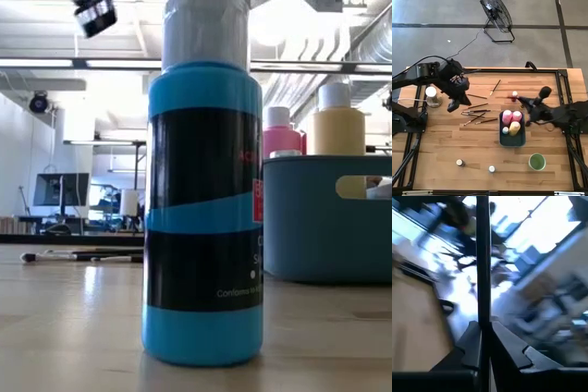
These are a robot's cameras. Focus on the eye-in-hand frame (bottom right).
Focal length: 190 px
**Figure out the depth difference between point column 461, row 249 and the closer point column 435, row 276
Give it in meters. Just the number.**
2.54

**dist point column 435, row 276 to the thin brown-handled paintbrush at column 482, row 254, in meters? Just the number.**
0.77

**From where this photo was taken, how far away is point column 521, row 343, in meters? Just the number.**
0.08

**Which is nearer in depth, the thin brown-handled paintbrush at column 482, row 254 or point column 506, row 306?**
thin brown-handled paintbrush at column 482, row 254

